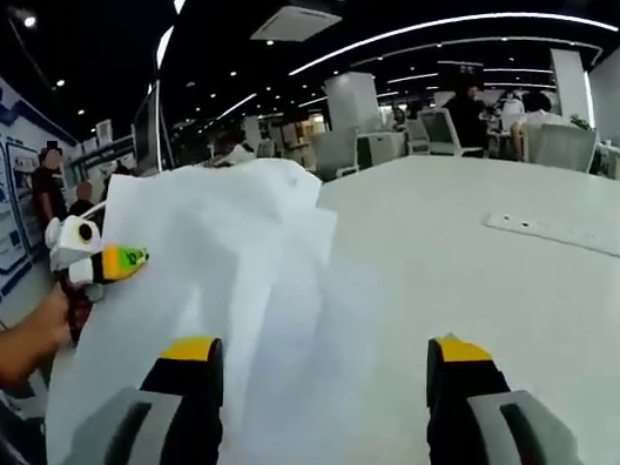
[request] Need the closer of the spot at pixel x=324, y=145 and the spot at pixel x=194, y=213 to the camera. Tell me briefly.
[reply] The spot at pixel x=194, y=213 sits closer.
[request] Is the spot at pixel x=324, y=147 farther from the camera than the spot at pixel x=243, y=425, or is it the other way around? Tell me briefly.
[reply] Looks like the spot at pixel x=324, y=147.
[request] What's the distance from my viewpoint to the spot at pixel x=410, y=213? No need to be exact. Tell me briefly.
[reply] I'd say 368 mm.
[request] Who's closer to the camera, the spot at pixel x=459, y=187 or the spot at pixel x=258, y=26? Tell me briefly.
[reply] It looks like the spot at pixel x=459, y=187 is nearer.
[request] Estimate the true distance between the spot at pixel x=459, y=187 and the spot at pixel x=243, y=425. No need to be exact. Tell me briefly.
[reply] Approximately 532 mm.
